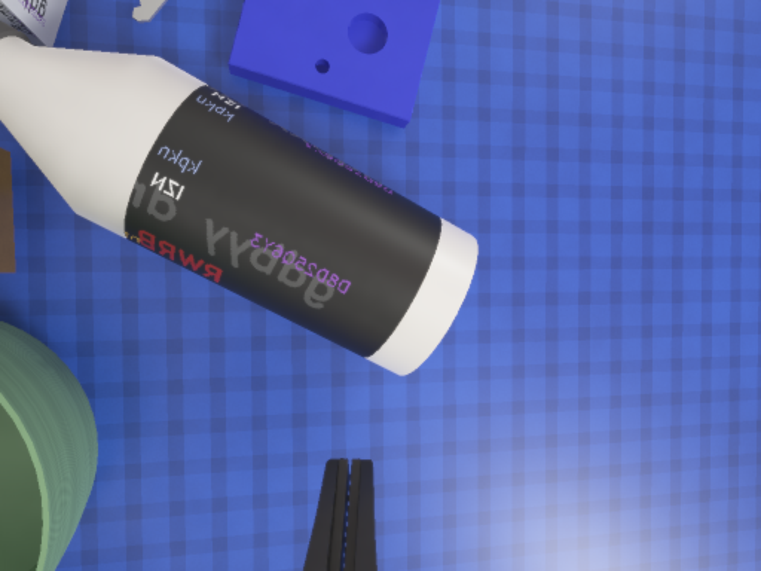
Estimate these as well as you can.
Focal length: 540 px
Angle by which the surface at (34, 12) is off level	90°
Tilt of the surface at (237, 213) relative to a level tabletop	12°
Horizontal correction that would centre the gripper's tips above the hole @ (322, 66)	5.0 in
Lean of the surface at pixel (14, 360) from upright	4°
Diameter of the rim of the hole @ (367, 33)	0.6 in
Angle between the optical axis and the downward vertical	11°
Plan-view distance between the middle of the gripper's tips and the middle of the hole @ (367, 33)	5.6 in
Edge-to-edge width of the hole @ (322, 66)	0.2 in
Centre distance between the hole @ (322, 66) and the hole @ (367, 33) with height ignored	0.9 in
